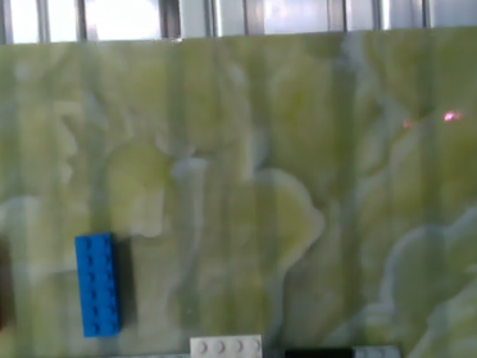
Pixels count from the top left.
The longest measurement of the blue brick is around 5 cm.
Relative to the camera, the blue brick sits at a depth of 27 cm.
